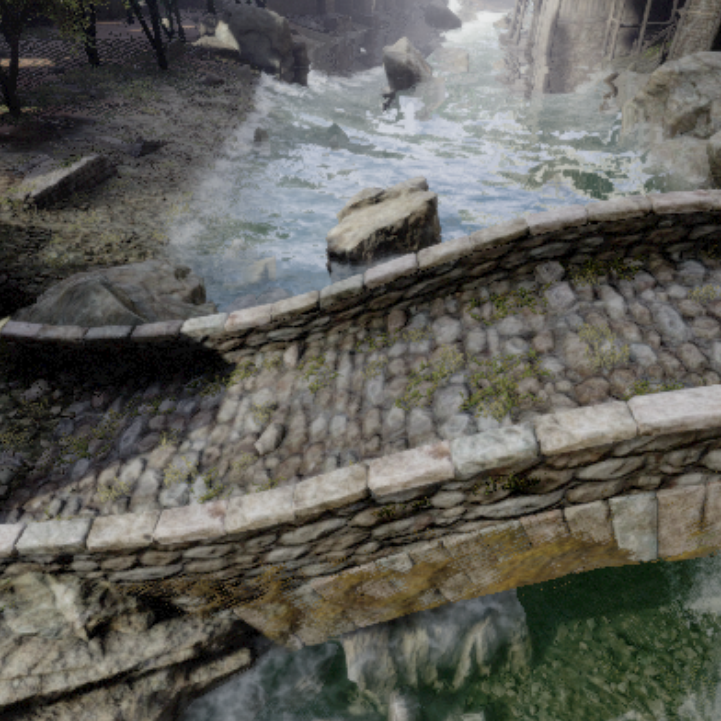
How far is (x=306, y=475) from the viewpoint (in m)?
6.34

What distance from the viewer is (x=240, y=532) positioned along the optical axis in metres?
5.36

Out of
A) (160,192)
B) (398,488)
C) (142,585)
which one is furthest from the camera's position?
(160,192)

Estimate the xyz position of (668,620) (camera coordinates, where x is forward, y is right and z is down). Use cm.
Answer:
(794, 441, 373)

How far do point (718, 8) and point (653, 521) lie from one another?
159ft

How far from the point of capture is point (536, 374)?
618 cm

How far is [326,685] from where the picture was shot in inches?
268

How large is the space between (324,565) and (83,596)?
2.42 metres

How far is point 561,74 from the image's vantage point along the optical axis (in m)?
51.9

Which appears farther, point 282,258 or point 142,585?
point 282,258

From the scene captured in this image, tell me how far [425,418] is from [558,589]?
4.17 m

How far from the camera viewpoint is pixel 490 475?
15.6ft

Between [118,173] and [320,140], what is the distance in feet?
37.9

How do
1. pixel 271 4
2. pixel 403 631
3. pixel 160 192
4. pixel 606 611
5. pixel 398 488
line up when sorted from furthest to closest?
1. pixel 271 4
2. pixel 160 192
3. pixel 606 611
4. pixel 403 631
5. pixel 398 488

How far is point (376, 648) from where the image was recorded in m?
6.53

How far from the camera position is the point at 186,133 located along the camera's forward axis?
2408 centimetres

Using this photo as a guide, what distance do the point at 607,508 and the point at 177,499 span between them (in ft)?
15.1

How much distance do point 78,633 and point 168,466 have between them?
2.14 metres

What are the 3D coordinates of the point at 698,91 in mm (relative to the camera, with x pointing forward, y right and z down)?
(29440, 16493, -12963)

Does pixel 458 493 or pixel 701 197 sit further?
pixel 701 197

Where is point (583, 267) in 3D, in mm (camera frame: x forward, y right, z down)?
(7623, 2890, -1162)

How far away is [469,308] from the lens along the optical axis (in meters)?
7.61

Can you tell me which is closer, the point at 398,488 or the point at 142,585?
the point at 398,488
